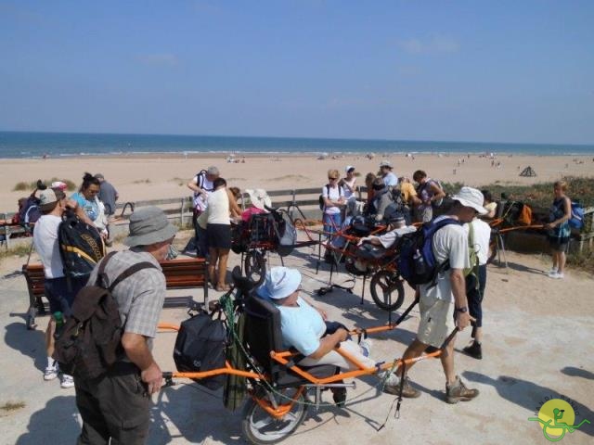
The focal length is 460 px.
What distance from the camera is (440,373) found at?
4.60m

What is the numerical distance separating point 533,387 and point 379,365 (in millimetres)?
1916

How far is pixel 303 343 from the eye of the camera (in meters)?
3.21

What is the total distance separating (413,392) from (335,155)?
2365 inches

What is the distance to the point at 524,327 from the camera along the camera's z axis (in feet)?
18.8

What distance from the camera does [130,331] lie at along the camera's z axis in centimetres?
230

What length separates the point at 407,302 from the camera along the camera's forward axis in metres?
6.62

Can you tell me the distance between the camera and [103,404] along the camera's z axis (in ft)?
8.18

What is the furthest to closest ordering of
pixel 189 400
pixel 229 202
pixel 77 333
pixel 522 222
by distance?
pixel 522 222 → pixel 229 202 → pixel 189 400 → pixel 77 333

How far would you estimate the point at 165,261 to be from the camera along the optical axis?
5.57 metres

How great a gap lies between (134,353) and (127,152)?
216 ft

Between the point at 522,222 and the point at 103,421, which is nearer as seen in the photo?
the point at 103,421

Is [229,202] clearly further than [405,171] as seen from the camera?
No

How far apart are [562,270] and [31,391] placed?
7.77m

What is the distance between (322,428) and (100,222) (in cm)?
478

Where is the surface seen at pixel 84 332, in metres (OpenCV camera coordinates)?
(-1.06, 0.55, 2.33)

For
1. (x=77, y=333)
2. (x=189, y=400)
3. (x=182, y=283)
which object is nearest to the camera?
(x=77, y=333)

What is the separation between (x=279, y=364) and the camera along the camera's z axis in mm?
3223

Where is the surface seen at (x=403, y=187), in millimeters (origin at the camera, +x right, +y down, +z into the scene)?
(2181, -714, 9523)

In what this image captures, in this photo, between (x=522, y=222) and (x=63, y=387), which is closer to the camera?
(x=63, y=387)

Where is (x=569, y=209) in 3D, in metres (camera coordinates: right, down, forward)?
(4.43, -0.20, 7.54)

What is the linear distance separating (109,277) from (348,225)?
16.8 feet

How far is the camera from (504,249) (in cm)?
894
